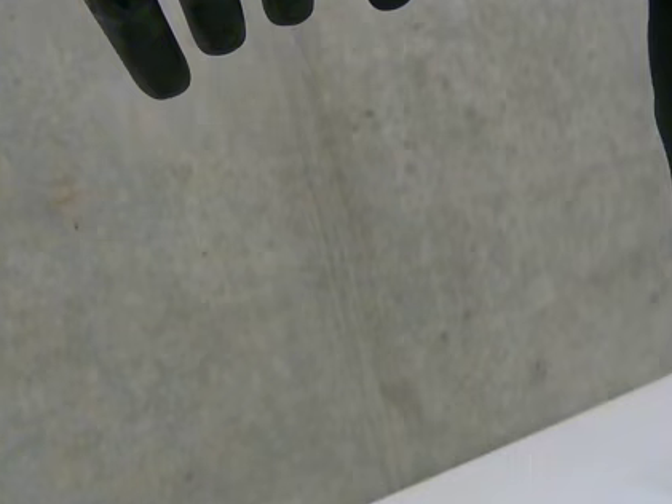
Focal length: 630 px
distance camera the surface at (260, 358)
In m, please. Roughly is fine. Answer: 0.68 m
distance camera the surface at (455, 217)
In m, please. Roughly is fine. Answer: 0.74 m
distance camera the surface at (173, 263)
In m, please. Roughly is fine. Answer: 0.66 m
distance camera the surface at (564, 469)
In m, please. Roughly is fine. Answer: 0.65 m
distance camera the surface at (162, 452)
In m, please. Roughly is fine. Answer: 0.66 m
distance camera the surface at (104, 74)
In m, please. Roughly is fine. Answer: 0.64 m
